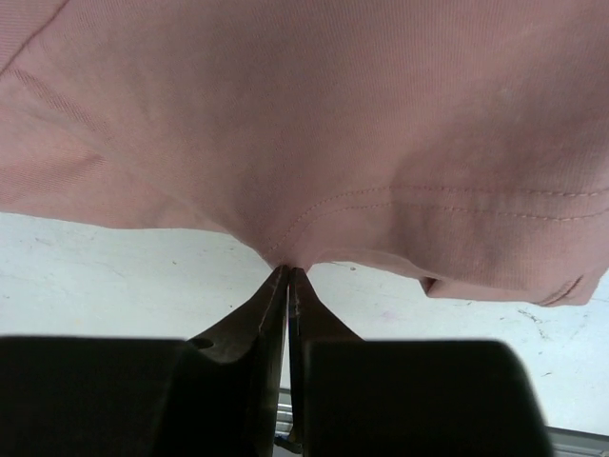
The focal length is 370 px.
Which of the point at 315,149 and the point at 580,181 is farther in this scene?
the point at 315,149

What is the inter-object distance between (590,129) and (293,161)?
0.262ft

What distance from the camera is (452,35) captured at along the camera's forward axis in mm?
90

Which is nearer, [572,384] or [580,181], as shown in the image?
[580,181]

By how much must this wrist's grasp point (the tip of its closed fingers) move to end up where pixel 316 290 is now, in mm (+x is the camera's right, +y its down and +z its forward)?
(12, 13, 48)

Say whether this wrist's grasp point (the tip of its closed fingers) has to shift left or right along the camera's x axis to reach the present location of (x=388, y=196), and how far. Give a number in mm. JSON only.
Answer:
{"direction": "right", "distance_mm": 34}

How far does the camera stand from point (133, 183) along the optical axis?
0.454 ft

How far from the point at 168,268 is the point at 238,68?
12.3cm

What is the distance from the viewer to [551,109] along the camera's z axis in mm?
88

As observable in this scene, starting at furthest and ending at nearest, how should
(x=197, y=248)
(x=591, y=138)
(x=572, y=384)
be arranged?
(x=572, y=384) → (x=197, y=248) → (x=591, y=138)

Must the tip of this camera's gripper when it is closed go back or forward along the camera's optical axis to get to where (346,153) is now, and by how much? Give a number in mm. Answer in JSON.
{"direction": "back", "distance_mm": 28}

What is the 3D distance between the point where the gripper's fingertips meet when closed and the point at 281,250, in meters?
0.010

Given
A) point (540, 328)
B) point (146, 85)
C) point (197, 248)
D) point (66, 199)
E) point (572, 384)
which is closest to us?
point (146, 85)

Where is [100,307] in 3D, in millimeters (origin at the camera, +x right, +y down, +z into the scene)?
(-126, 45, 228)

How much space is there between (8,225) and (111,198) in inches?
3.13

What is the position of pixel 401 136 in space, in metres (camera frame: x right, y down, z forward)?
(0.029, -0.030, 0.113)

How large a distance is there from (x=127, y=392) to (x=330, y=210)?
0.367 feet

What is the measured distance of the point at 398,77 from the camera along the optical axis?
0.100 metres

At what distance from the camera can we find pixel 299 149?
0.399 ft

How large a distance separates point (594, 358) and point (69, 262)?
0.311 m

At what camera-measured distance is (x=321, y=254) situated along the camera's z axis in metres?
0.154

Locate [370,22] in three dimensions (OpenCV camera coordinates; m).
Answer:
(0.016, -0.052, 0.091)

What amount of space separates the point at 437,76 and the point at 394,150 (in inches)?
0.99

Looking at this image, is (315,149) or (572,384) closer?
(315,149)

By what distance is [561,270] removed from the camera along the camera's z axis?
96mm

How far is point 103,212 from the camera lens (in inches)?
5.78

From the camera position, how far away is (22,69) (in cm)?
10.2
